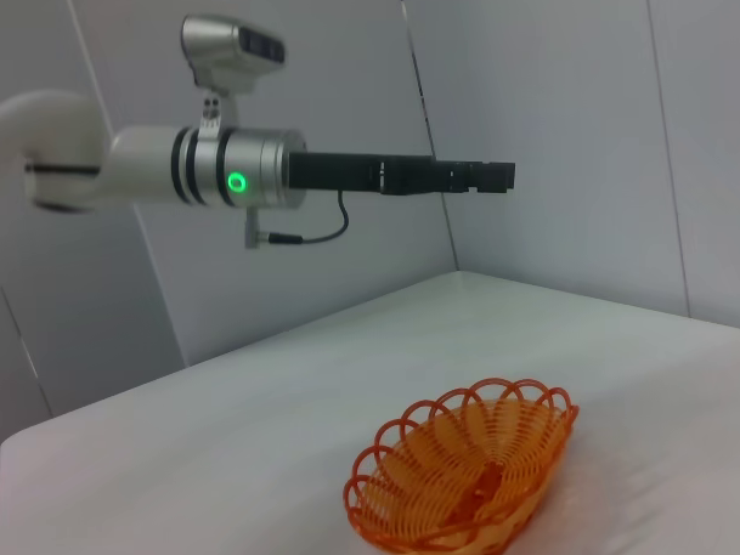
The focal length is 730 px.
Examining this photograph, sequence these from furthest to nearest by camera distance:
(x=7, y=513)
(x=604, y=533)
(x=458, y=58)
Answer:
(x=458, y=58), (x=7, y=513), (x=604, y=533)

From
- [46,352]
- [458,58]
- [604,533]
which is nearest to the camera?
[604,533]

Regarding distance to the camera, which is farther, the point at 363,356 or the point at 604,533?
the point at 363,356

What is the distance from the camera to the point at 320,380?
73.5 cm

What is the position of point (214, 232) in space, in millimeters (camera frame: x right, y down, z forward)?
(-189, -55, 897)

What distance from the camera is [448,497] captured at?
453 millimetres

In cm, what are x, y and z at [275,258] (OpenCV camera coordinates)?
(-12.0, -2.5, 93.1)

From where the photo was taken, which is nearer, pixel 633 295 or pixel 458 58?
pixel 633 295

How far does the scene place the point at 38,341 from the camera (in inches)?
46.55

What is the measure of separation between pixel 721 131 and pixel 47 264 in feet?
3.22

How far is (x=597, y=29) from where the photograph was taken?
2.203 ft

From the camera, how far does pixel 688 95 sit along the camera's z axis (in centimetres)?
60.5

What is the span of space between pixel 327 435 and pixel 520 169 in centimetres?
40.1

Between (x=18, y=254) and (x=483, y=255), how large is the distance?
2.345 ft

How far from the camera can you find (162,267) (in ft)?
2.91

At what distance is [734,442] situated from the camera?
45.9 cm

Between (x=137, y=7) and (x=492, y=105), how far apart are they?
41.1cm

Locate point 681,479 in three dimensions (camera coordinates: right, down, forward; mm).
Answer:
(183, 119, 436)

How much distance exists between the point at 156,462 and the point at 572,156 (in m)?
0.50

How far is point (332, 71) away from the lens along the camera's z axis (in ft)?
3.02

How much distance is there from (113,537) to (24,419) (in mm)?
757

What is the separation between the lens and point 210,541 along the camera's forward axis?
1.627 feet
